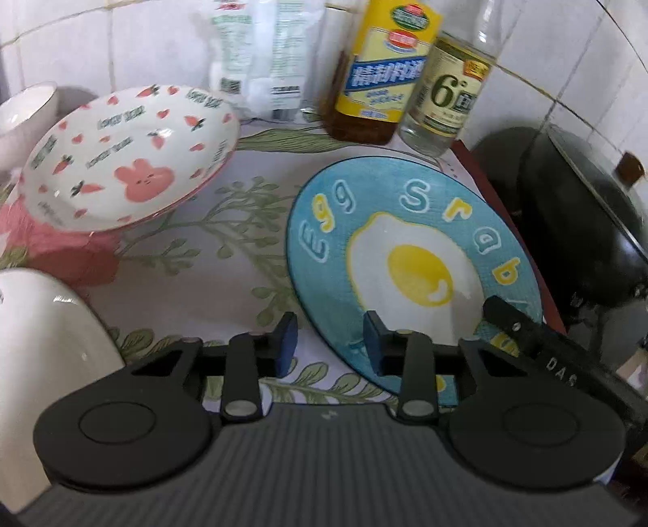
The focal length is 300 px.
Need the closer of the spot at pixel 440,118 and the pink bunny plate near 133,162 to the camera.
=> That would be the pink bunny plate near 133,162.
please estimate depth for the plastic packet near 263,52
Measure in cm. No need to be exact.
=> The depth is 24cm.
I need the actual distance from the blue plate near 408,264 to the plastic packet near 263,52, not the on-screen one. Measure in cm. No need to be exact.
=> About 24cm apart.
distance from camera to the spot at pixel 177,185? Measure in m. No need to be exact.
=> Around 0.21m.
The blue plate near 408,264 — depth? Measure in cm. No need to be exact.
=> The blue plate near 408,264 sits about 22cm away.
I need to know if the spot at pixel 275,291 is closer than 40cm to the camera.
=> Yes
